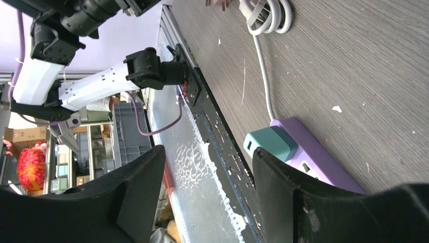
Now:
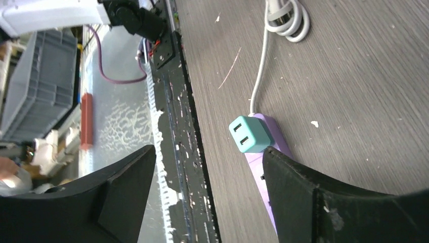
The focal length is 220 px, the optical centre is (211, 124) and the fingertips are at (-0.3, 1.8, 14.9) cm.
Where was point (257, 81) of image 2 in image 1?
[265, 86]
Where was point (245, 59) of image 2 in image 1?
[252, 69]
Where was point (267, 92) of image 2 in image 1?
[281, 93]
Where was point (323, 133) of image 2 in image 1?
[350, 117]
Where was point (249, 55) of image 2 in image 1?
[253, 63]
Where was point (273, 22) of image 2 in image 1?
[257, 23]
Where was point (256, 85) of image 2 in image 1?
[266, 91]
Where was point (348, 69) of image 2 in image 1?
[348, 34]
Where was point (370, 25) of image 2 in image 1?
out of view
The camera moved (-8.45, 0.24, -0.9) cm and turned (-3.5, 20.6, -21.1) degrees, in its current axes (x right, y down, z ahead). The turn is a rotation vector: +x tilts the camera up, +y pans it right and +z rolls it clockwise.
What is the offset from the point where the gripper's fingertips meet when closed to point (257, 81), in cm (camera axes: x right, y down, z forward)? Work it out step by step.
In image 1: (265, 86)
Lens distortion: small
With the camera's turn undone = (265, 86) rotated by (3.5, -20.6, 21.1) degrees = (199, 81)
Shift in x = 199 − 257 = -58 px
Pixels from centre = 199 − 211 = -12 px
Depth = (focal length × move right − pixels from centre × move ahead) / shift = (220 × (-8.45) − (-12) × (-0.9)) / (-58) = (-1859 − 10.8) / (-58) = -1869.8 / (-58) = 32.2 cm
Right of the camera = (x − centre x) × depth / focal length = (257 − 211) × 32.2 / 220 = 6.7 cm
Down from the camera = (y − centre y) × depth / focal length = (81 − 124) × 32.2 / 220 = -6.3 cm
Offset = (right, down, depth) − fingertips = (6.7, -6.3, 32.2) − (-0.3, 1.8, 14.9) = (7.0, -8.1, 17.3) cm
Between the fingers? no
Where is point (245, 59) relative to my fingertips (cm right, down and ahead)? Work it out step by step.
In image 1: (252, 69)
Lens distortion: small
With the camera's turn undone = (252, 69) rotated by (3.5, -20.6, 21.1) degrees = (194, 60)
Shift in x = 194 − 245 = -51 px
Pixels from centre = 194 − 211 = -17 px
Depth = (focal length × move right − pixels from centre × move ahead) / shift = (220 × (-8.45) − (-17) × (-0.9)) / (-51) = (-1859 − 15.3) / (-51) = -1874.3 / (-51) = 36.8 cm
Right of the camera = (x − centre x) × depth / focal length = (245 − 211) × 36.8 / 220 = 5.7 cm
Down from the camera = (y − centre y) × depth / focal length = (59 − 124) × 36.8 / 220 = -10.9 cm
Offset = (right, down, depth) − fingertips = (5.7, -10.9, 36.8) − (-0.3, 1.8, 14.9) = (6.0, -12.7, 21.9) cm
Between the fingers? no
